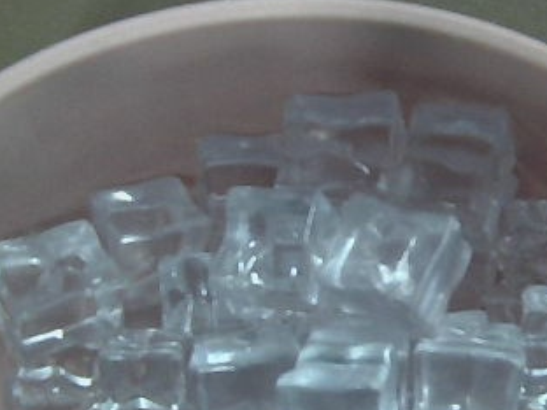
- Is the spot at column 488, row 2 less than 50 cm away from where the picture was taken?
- yes
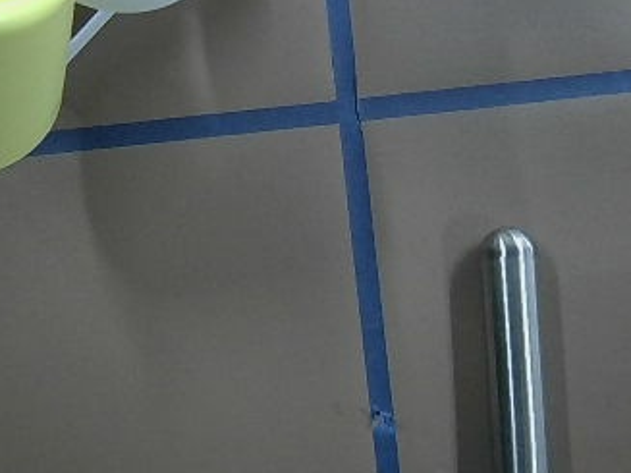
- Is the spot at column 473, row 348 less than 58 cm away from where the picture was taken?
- yes
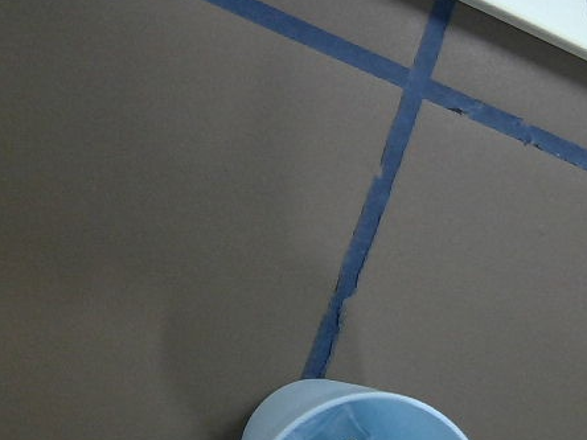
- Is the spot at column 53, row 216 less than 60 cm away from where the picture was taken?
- yes
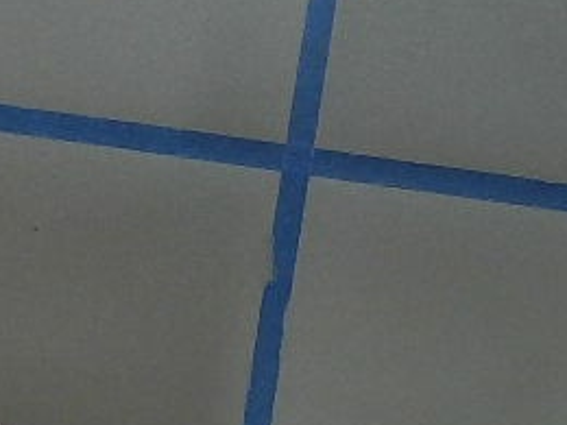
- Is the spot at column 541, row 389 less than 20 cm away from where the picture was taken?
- no
